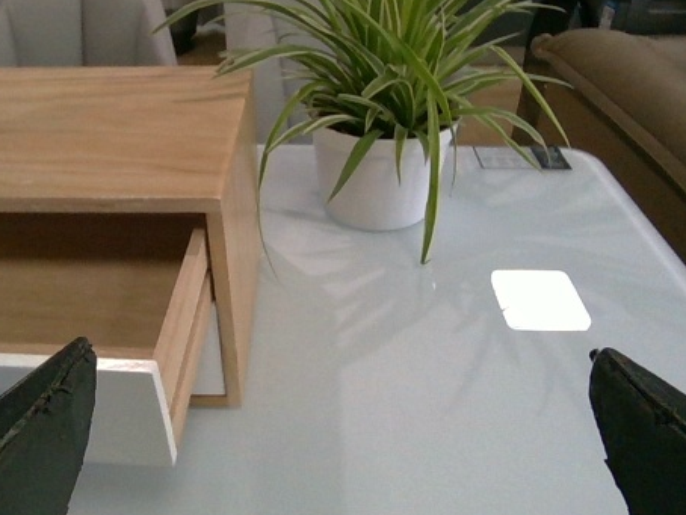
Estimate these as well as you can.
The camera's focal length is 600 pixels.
Prompt: How far does the camera sit from the surface at [615, 71]?
[A] 750.4 centimeters [B] 433.0 centimeters [C] 144.2 centimeters [D] 249.9 centimeters
Response: C

Prompt: I need the depth offset of the surface at [609, 80] relative to the surface at [383, 363], please.
[A] 381.4 centimeters [B] 803.4 centimeters [C] 86.0 centimeters [D] 181.1 centimeters
Response: C

Prompt: Could you estimate how far the surface at [585, 219] is from the camera?
[A] 190.1 centimeters [B] 123.7 centimeters [C] 80.5 centimeters [D] 52.4 centimeters
Response: C

Prompt: From the surface at [615, 71], how far is the surface at [171, 107]?
[A] 58.4 centimeters [B] 125.9 centimeters [C] 27.1 centimeters [D] 12.6 centimeters
Response: B

Prompt: The surface at [35, 381] closer than the surface at [224, 432]?
[A] Yes [B] No
Response: A

Prompt: Could you work out the distance between the surface at [585, 219] and the surface at [224, 432]?
[A] 54.8 centimeters [B] 80.9 centimeters
Response: A

